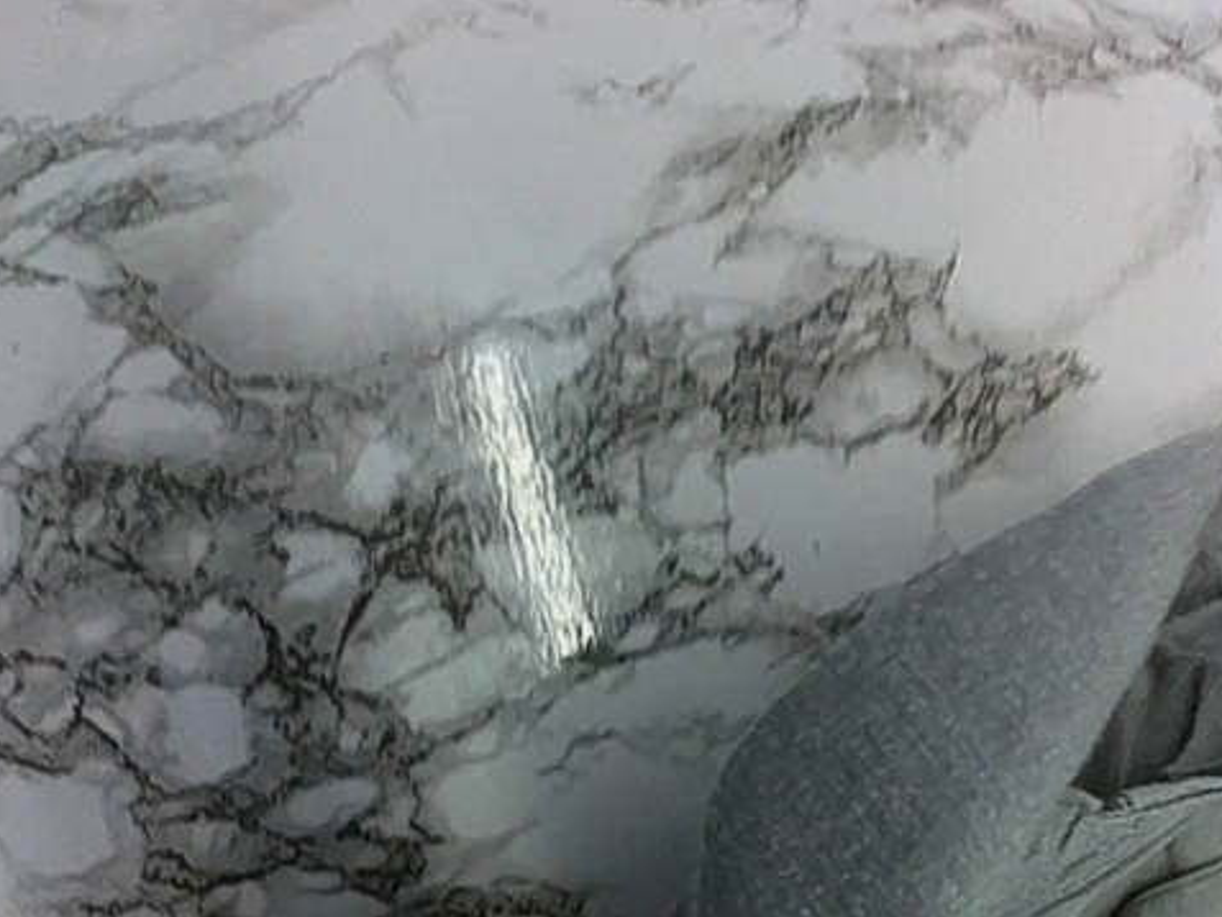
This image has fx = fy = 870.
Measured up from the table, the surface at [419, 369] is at 0.00 meters.
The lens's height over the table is 0.19 meters.
